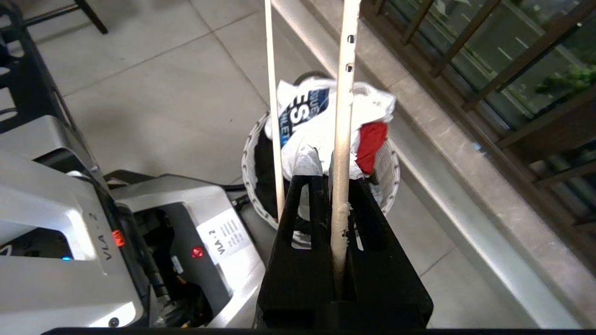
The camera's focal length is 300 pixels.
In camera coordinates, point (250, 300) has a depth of 68.8 cm.
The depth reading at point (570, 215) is 72.1 cm.
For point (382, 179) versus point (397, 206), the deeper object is point (397, 206).
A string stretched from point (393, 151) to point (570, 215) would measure 45.4 cm.
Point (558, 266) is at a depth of 72.9 cm.
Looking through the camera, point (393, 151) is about 73.2 cm away.
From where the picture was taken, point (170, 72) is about 115.1 cm away.
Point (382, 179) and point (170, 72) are 89.3 cm apart.
